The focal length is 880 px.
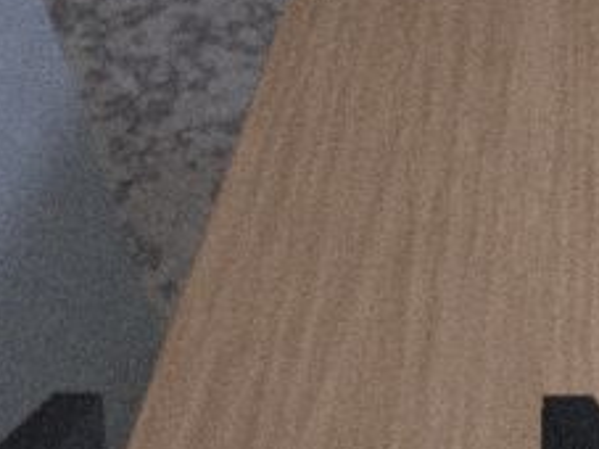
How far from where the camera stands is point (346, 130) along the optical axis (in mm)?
624

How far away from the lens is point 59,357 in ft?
3.945

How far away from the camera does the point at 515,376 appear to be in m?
0.492

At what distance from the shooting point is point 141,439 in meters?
0.487

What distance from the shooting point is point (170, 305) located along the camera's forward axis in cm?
166.7
